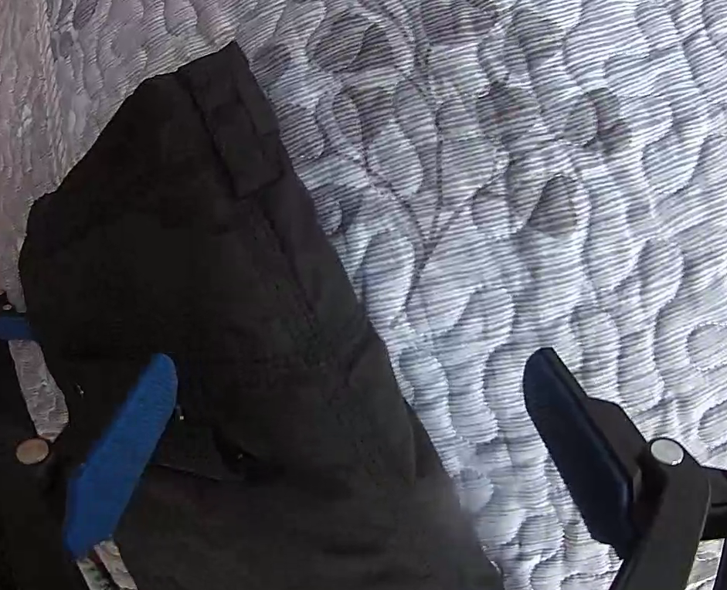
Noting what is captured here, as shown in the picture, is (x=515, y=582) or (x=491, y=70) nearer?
(x=491, y=70)

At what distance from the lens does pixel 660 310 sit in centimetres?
18.3

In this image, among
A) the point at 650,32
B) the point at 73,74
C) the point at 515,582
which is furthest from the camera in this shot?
the point at 73,74

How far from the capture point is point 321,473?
212mm

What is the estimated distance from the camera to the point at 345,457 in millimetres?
208

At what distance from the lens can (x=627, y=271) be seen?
0.607ft

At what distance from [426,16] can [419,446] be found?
0.202 m

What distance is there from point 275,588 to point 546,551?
0.492 feet

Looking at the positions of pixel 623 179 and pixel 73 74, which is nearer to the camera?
pixel 623 179

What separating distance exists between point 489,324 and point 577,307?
4.1cm

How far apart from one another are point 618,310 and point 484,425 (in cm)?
8.1

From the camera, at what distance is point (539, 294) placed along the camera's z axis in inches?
7.80

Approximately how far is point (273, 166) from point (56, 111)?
0.718 feet

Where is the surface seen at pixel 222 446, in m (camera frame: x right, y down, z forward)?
(-0.070, 0.079, 0.224)

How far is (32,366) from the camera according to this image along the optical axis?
33.1cm

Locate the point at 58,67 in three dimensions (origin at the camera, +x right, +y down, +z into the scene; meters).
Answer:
(-0.230, -0.163, 0.268)

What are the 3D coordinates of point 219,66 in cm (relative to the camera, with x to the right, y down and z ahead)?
(-6.8, -10.6, 19.4)

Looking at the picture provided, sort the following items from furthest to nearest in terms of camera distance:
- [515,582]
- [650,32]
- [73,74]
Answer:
[73,74] > [515,582] > [650,32]

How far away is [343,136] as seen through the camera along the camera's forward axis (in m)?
0.210

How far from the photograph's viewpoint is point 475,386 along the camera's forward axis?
0.212 metres

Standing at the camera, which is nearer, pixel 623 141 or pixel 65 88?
pixel 623 141

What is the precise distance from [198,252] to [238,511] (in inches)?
5.55

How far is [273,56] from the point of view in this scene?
21.6cm
